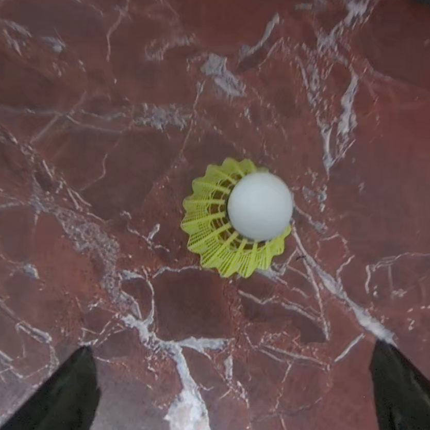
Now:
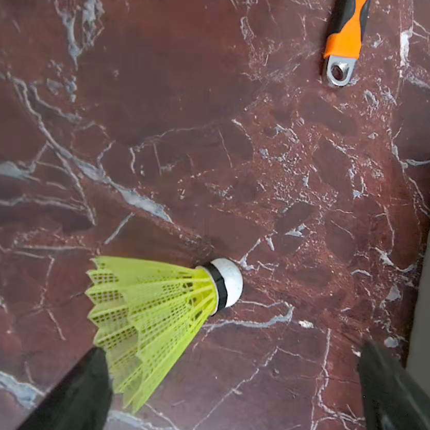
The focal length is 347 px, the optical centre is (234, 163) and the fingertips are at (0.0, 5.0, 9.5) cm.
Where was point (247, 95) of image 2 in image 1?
out of view
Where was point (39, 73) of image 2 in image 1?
[297, 180]
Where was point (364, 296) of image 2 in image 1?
out of view
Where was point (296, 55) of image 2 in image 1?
out of view
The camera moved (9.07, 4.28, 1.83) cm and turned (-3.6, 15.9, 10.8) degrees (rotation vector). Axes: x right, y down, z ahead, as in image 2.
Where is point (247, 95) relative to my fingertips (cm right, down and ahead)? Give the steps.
Match in image 1: out of view, so can't triangulate
Estimated depth ≈ 24.6 cm
Right of the camera ≈ 0.9 cm
Down from the camera ≈ -4.5 cm
From the fingertips = (right, down, depth) − fingertips = (0.9, -4.5, 24.6) − (0.0, 5.0, 9.5) = (0.9, -9.5, 15.1) cm
Between the fingers? no
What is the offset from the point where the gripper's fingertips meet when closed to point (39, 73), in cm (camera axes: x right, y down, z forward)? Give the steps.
Match in image 1: (297, 180)
Lens distortion: small
Corrected for the turn = (297, 180) rotated by (3.6, -15.9, -10.8) degrees = (200, 155)
Shift in x = 200 − 39 = 161 px
Pixels from centre = 200 − 234 = -34 px
Depth = (focal length × move right − pixels from centre × move ahead) ÷ shift = (347 × 9.07 − (-34) × 1.83) ÷ 161 = (3147.29 − (-62.22)) ÷ 161 = 3209.51 ÷ 161 = 19.9 cm
Right of the camera ≈ -11.2 cm
Down from the camera ≈ -4.8 cm
From the fingertips = (right, down, depth) − fingertips = (-11.2, -4.8, 19.9) − (0.0, 5.0, 9.5) = (-11.2, -9.8, 10.4) cm
Between the fingers? no
